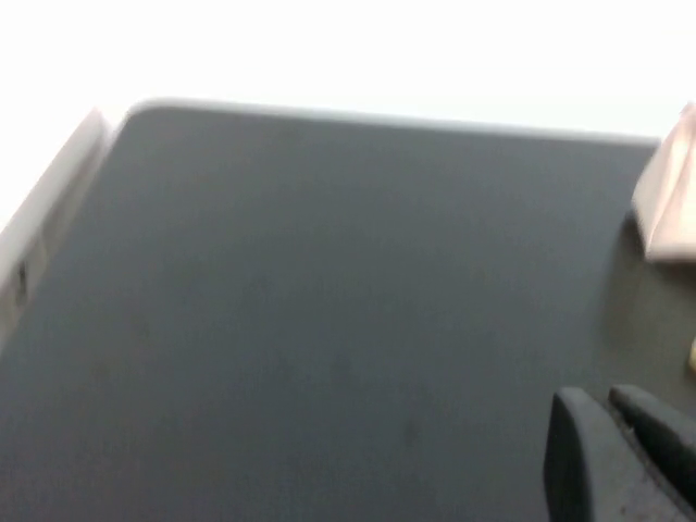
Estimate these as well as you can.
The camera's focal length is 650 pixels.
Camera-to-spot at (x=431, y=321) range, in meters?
0.371
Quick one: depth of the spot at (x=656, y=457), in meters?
0.092
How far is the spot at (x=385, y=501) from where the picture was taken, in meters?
0.281
